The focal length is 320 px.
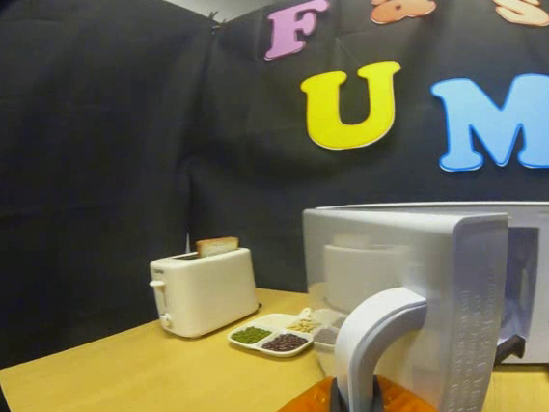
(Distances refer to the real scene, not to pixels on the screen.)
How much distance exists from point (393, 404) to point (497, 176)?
70.0 centimetres

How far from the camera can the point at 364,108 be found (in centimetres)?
81.5

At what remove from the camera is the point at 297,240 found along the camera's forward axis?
0.863 metres

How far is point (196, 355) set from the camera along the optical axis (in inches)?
17.42

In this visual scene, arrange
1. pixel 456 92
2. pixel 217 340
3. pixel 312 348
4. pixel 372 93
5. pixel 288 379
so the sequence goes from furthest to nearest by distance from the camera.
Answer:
pixel 372 93 → pixel 456 92 → pixel 217 340 → pixel 312 348 → pixel 288 379

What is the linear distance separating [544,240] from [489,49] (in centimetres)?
73.3

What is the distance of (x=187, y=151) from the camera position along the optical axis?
1.071m

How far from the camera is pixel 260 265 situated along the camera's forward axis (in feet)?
2.987

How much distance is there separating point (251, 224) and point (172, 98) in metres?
0.595

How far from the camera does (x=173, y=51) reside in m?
1.032

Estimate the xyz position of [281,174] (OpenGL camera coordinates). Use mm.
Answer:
(16, 106, -917)

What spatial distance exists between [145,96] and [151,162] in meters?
0.270

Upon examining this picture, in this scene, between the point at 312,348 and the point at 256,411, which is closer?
the point at 256,411

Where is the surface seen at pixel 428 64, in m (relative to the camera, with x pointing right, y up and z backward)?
(0.384, 0.474, -0.723)

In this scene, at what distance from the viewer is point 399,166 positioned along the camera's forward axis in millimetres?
737

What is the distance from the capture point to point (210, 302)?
54.3 centimetres

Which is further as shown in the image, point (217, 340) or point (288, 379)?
point (217, 340)

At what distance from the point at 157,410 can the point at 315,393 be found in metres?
0.311

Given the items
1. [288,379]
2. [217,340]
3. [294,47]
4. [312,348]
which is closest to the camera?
[288,379]

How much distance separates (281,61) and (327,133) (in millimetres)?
404

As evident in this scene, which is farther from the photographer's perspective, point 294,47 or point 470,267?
point 294,47

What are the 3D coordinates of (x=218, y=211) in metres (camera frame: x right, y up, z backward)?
(-0.180, -0.017, -1.004)

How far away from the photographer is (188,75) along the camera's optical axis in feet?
3.555
